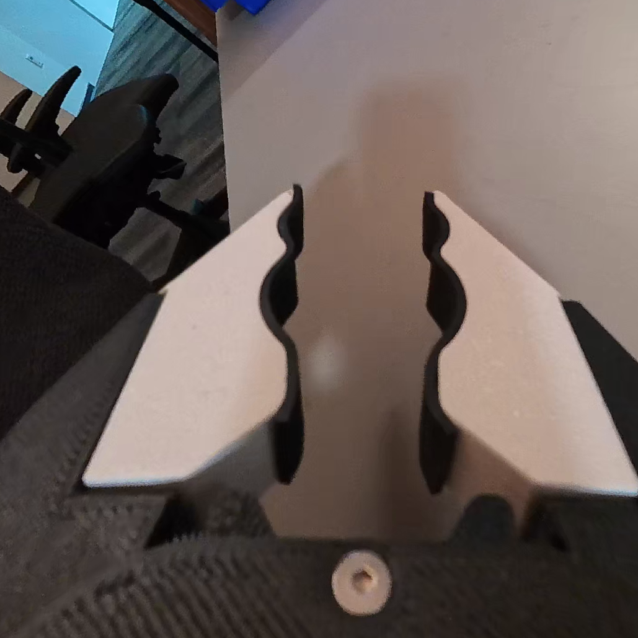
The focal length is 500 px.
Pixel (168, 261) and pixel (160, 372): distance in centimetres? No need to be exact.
182 centimeters
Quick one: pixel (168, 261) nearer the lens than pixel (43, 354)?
nope
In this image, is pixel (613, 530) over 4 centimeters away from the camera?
yep
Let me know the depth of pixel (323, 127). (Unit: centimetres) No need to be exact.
26 centimeters
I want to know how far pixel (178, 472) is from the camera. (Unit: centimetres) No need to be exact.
7 centimeters
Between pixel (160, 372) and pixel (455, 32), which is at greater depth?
pixel (455, 32)
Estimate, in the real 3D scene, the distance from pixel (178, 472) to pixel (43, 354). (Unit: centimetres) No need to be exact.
26 centimeters
